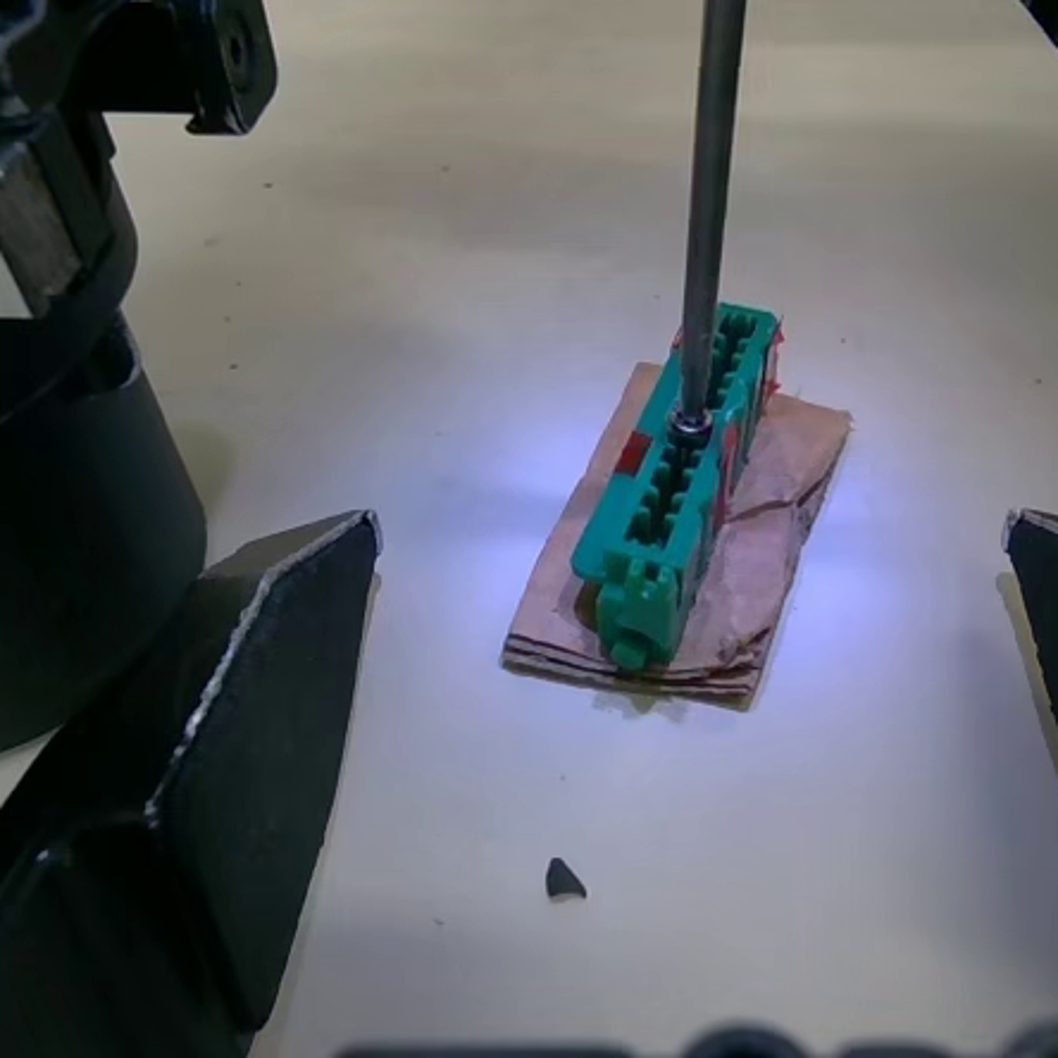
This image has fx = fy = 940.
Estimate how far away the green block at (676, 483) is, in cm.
10.9
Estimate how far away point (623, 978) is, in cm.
8.4
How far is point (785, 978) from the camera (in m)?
0.084
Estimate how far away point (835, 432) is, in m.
0.128
